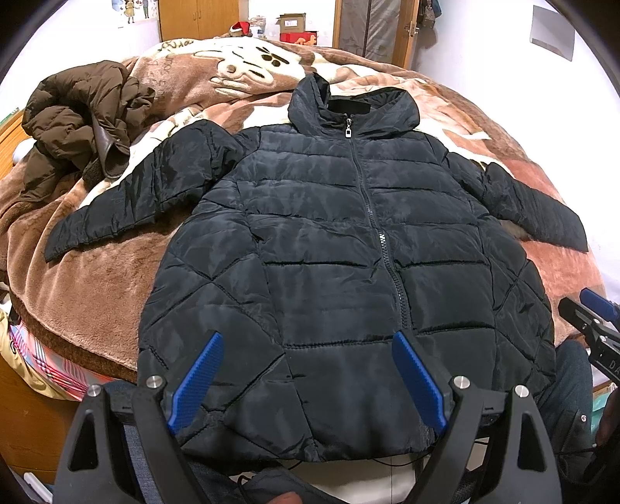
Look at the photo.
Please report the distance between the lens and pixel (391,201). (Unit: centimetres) about 31.5 centimetres
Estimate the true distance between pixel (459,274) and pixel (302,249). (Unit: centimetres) about 18.1 centimetres
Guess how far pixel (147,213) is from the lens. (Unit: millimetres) about 302 millimetres
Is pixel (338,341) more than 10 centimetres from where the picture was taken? yep
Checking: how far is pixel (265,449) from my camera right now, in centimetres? about 13.9 centimetres
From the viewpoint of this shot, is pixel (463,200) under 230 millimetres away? nope
